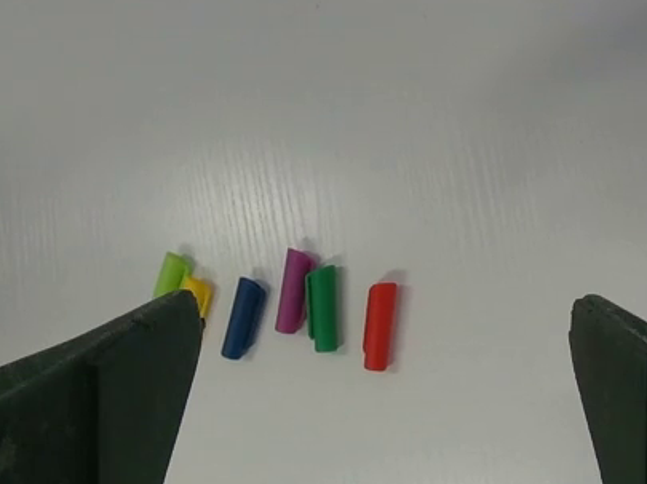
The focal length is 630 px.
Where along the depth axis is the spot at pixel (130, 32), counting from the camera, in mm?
It's about 388 mm away.
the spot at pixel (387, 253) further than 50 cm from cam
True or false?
False.
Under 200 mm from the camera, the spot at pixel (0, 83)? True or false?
False.
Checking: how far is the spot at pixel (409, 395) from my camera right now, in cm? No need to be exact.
29 cm or so.
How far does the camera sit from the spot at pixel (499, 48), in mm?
It's roughly 280 mm from the lens.
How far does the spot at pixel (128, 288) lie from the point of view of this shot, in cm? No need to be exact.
Estimated at 38 cm.
